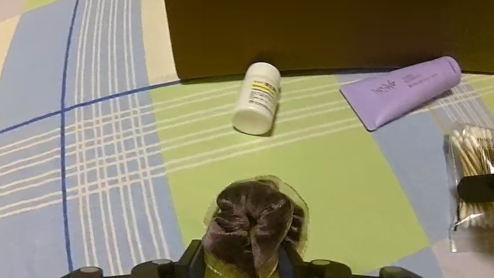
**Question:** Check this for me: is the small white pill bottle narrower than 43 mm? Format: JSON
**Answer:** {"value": true}

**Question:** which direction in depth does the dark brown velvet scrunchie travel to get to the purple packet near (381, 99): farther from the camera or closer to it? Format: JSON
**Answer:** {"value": "farther"}

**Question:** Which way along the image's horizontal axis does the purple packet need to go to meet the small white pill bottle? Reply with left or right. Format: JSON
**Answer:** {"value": "left"}

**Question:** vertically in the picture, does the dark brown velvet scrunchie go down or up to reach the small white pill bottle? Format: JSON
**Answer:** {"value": "up"}

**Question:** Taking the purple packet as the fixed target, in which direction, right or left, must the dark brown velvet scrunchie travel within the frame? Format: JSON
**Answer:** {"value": "right"}

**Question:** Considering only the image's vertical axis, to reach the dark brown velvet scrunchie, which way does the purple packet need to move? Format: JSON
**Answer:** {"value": "down"}

